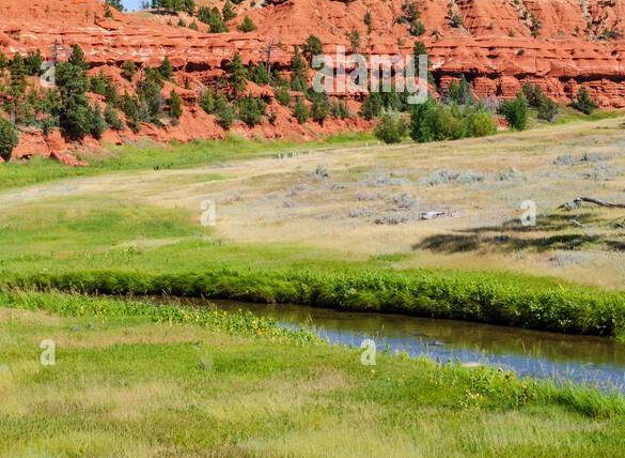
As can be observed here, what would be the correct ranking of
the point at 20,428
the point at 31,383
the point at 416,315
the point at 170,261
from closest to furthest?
the point at 20,428 < the point at 31,383 < the point at 416,315 < the point at 170,261

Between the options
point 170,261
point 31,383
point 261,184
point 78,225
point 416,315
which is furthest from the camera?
point 261,184

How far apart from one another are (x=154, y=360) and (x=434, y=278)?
14.2m

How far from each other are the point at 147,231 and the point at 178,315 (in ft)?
70.0

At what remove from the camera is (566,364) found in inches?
1104

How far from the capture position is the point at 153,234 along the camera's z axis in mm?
54840

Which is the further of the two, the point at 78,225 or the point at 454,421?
the point at 78,225

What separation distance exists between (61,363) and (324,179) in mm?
47889

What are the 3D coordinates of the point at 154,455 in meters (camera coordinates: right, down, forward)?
(-2.71, 3.87, 17.15)

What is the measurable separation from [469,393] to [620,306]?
37.5 feet

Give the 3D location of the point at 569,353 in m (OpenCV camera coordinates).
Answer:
(7.96, 3.82, 29.41)

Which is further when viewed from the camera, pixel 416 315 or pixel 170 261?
pixel 170 261

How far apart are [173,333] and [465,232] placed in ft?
61.8

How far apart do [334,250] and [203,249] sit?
291 inches

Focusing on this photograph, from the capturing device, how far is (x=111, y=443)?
17830 millimetres

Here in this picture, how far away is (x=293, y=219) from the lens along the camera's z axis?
54.9 meters

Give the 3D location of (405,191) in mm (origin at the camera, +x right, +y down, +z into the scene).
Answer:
(6157, -2511, 62496)

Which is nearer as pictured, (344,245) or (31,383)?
(31,383)

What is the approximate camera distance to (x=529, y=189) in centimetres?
5791

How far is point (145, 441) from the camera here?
18098mm

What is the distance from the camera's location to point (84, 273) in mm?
44140

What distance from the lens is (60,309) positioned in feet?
123

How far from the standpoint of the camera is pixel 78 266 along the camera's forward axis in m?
45.8
